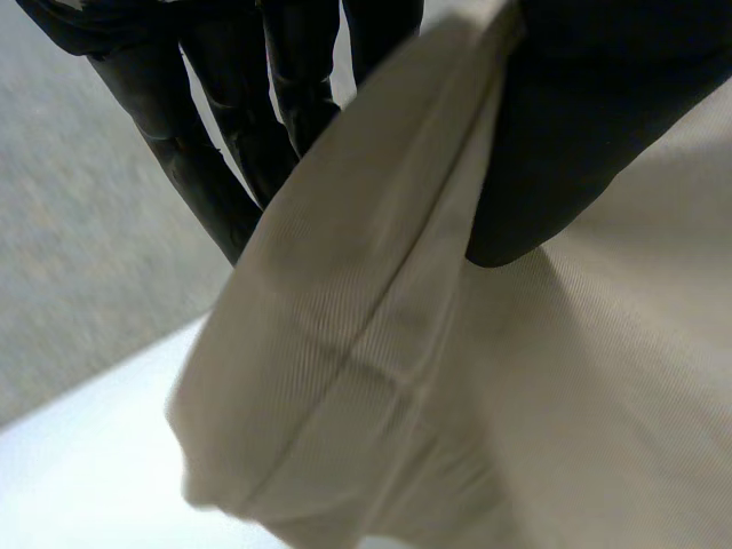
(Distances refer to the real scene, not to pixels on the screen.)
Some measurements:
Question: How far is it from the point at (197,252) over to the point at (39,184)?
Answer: Approximately 179 millimetres

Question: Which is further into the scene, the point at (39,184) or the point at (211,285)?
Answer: The point at (211,285)

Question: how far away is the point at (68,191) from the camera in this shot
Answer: Approximately 494 millimetres

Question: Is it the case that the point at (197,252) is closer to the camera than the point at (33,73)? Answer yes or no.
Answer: No

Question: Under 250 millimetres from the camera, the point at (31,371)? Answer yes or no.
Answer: No

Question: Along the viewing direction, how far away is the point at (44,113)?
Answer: Approximately 467 millimetres

